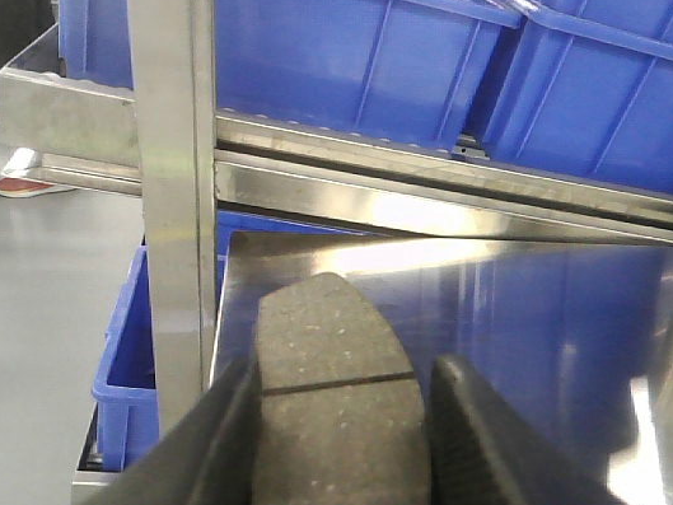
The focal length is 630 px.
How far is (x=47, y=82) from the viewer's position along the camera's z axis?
1.850 ft

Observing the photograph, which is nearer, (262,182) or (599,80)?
(262,182)

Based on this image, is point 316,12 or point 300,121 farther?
point 300,121

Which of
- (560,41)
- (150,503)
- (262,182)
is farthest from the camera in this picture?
(560,41)

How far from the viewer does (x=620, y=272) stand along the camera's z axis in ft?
2.014

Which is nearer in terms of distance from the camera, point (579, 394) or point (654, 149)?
point (579, 394)

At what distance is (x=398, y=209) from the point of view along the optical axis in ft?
2.058

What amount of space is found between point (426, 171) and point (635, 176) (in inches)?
10.81

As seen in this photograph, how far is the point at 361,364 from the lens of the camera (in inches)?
4.45

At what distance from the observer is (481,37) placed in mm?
672

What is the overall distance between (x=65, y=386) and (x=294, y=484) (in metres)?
1.564

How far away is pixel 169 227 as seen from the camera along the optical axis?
0.595 metres

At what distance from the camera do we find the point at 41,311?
5.699 feet

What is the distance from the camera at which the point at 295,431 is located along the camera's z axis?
10.3cm

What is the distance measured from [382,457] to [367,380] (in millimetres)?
14

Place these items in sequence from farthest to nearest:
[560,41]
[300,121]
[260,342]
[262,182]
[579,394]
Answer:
1. [300,121]
2. [560,41]
3. [262,182]
4. [579,394]
5. [260,342]

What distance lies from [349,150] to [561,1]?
0.262 metres

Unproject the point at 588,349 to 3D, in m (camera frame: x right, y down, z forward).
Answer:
(0.201, 0.077, 0.502)

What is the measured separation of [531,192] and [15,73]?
1.707ft

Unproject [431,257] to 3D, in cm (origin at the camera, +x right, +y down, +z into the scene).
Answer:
(9.2, 0.5, 60.3)

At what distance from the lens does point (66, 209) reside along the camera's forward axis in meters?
2.237

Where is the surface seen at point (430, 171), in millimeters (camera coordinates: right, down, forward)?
(99, -86, 656)
